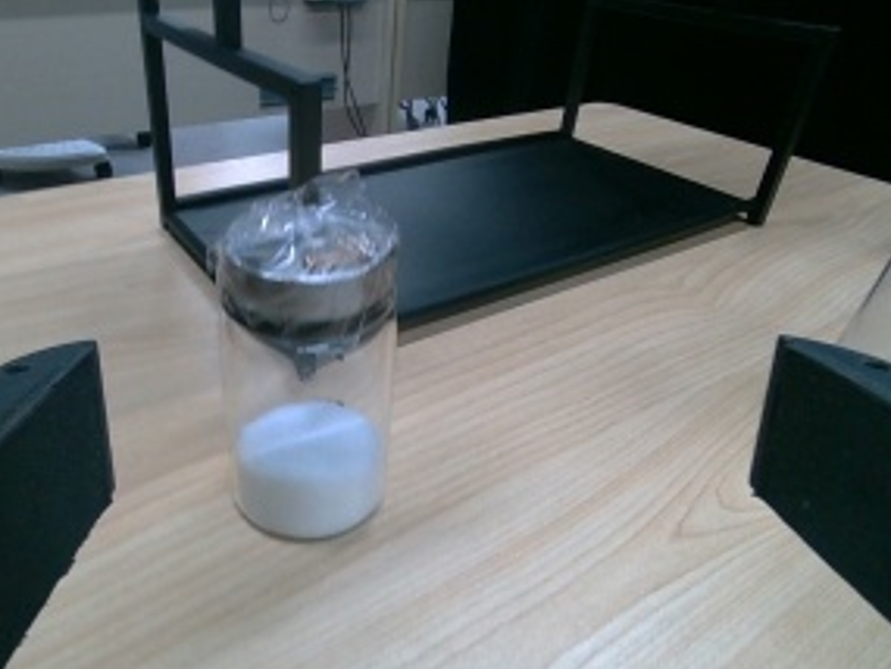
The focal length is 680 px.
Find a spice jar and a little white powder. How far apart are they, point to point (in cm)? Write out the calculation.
Spice jar: pixel (307, 251), depth ~ 22.2 cm
Little white powder: pixel (314, 445), depth ~ 23.3 cm
Gap across the image ~ 6.5 cm
Depth gap = 23.3 - 22.2 = 1.1 cm
Straight-line distance = sqrt(gap across the image**2 + depth gap**2) = sqrt(6.5**2 + 1.1**2) = 6.6 cm
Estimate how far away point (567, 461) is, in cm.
28.8
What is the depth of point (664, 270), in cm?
45.3
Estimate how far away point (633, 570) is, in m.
0.24
